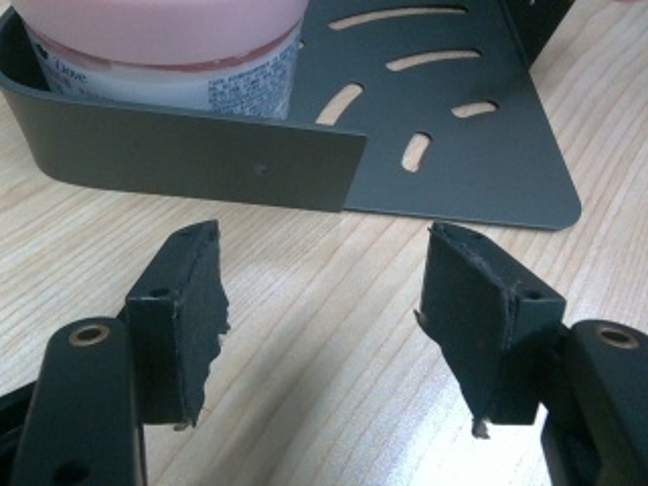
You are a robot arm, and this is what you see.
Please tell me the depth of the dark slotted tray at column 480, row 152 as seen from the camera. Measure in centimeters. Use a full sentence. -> Along the camera's viewing axis, the dark slotted tray at column 480, row 152 is 19.9 cm out.
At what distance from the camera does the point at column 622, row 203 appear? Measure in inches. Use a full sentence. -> From the viewpoint of this photo, the point at column 622, row 203 is 7.9 in away.
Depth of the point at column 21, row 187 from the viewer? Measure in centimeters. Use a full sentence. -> Seen from the camera, the point at column 21, row 187 lies at a depth of 14.9 cm.
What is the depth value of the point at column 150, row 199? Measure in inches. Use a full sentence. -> Measured from the camera, the point at column 150, row 199 is 6.2 in away.
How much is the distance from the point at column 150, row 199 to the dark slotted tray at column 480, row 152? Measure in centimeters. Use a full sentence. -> Going straight from the point at column 150, row 199 to the dark slotted tray at column 480, row 152 covers 14.0 cm.
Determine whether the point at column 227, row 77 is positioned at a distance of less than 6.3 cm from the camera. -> no
